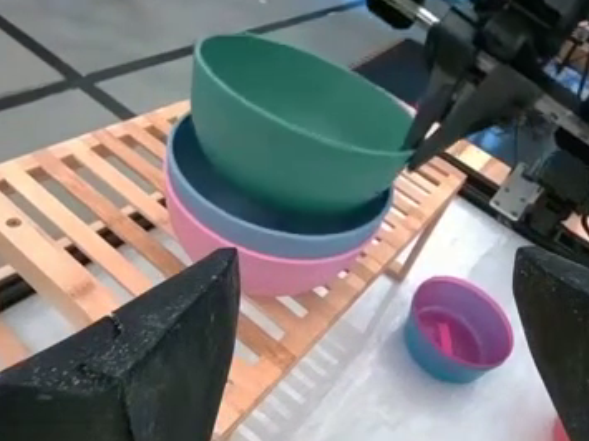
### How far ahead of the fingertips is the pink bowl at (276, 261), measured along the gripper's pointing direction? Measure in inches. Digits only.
7.4

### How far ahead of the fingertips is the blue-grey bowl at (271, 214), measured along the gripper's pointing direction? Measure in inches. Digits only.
7.8

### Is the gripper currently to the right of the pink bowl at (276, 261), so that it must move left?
yep

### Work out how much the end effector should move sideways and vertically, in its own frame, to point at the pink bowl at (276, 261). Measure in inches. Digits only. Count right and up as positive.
-1.7, -3.9

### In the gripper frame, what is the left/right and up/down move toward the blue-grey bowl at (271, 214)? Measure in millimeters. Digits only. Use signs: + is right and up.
-46, -73

